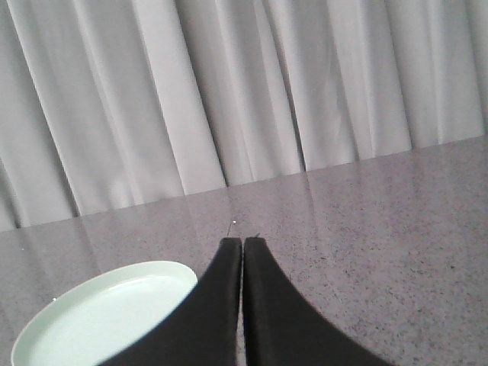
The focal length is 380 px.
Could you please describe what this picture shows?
A pale, shallow dish sits on a speckled dark surface in front of a light curtain, with a dark gripper reaching in from the bottom edge.
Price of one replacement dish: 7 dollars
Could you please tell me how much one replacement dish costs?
One replacement dish costs 7 dollars.
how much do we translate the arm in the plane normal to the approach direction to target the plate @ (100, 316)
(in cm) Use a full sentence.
To aim the arm at the plate @ (100, 316), jog it 15 cm left and 23 cm down.
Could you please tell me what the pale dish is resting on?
The speckled tabletop
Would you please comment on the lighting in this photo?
The lighting is soft and fairly even, without harsh glare.
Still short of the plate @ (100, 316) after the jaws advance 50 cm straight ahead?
No.
